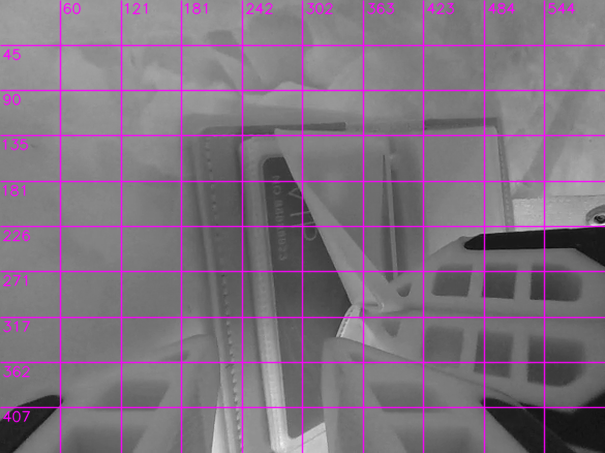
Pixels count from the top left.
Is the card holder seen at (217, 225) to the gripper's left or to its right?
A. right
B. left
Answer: B
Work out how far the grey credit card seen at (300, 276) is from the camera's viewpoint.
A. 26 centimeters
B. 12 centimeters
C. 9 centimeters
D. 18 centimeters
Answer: B
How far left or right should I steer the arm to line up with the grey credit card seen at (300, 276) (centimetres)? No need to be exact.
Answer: right by 1 centimeter
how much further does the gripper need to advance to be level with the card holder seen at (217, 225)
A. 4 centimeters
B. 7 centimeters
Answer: A
